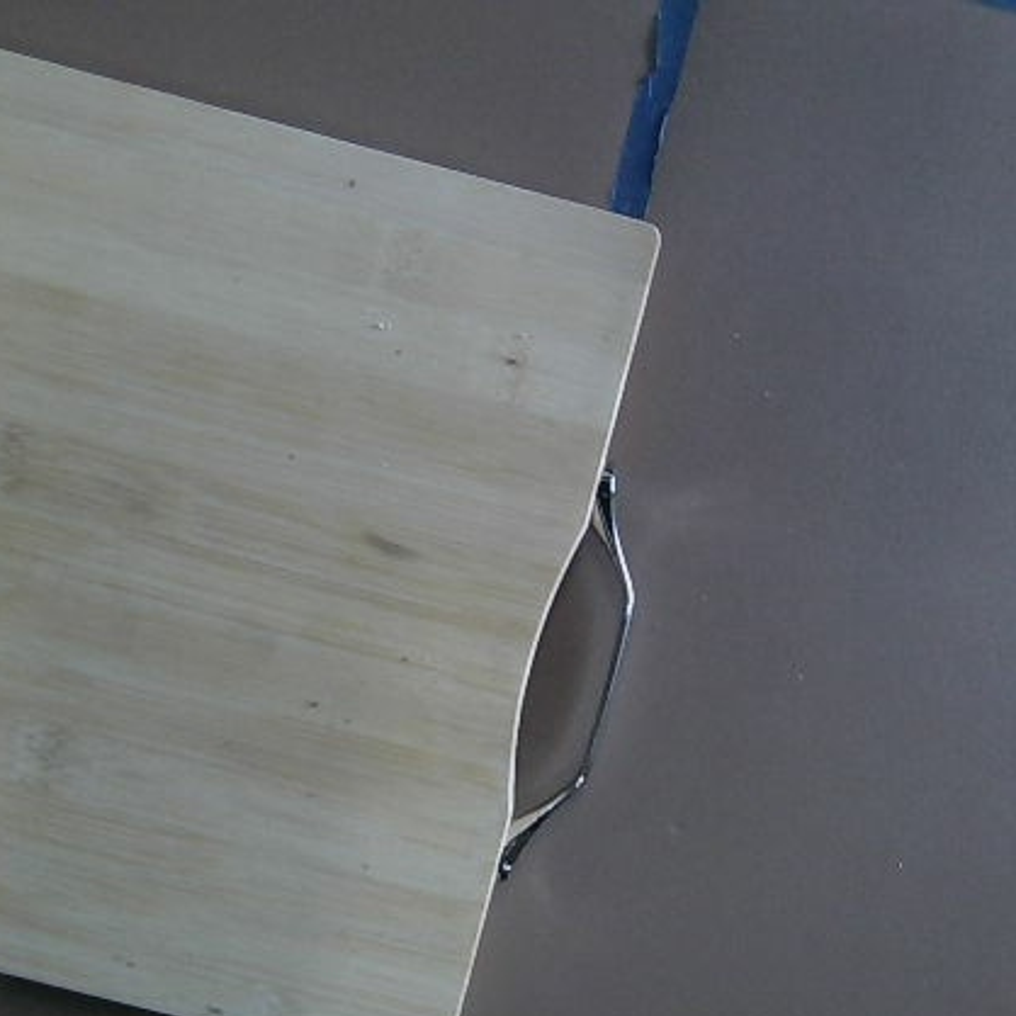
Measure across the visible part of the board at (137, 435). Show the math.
Real size ≈ 24.1 cm
Opposite edges: (0, 972), (221, 112)
Size in pixels = √((221 - 0)² + (972 - 112)²) = 888 px
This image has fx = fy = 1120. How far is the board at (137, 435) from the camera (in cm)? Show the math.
Distance = focal length · real size / size in pixels = 1120 · 24.1 / 888 = 30.4 cm
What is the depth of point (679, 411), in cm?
30.9
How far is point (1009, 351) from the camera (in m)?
0.31
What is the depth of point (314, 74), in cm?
30.0
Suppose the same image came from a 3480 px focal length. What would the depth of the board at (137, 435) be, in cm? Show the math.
Distance = focal length · real size / size in pixels = 3480 · 24.1 / 888 = 94.4 cm
